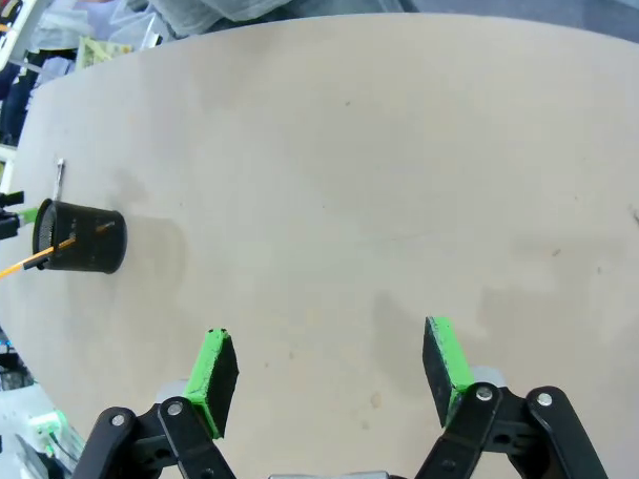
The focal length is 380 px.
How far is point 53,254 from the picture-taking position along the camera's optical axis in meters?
0.34

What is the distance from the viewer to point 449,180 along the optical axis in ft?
0.82

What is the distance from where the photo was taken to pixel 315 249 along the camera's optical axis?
0.964 ft

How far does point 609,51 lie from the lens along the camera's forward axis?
0.20m

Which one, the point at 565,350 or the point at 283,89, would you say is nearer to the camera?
the point at 565,350

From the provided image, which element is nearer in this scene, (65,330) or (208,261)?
(208,261)

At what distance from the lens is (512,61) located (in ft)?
0.77

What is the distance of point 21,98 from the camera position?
1923mm

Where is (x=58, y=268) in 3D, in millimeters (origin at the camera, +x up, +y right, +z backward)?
(-30, -290, -354)

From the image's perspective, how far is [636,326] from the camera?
7.06 inches

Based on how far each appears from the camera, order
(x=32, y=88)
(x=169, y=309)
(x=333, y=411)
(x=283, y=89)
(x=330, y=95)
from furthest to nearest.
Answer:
(x=32, y=88) > (x=169, y=309) > (x=283, y=89) > (x=330, y=95) > (x=333, y=411)

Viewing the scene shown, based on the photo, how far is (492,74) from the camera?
24.2cm

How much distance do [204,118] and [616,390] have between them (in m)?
0.43

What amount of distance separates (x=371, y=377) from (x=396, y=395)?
0.075 ft

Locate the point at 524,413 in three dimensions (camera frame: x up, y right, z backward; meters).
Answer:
(-0.046, 0.055, -0.084)

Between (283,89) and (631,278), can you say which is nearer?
(631,278)

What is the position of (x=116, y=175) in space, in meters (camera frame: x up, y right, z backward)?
(0.083, -0.263, -0.441)

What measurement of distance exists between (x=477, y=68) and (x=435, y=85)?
35mm

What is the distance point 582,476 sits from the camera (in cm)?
6.3

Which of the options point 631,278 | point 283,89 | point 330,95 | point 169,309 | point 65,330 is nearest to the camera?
point 631,278

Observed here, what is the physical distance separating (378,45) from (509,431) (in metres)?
0.29

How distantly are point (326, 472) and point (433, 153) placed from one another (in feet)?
0.85

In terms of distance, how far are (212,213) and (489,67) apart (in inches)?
10.60
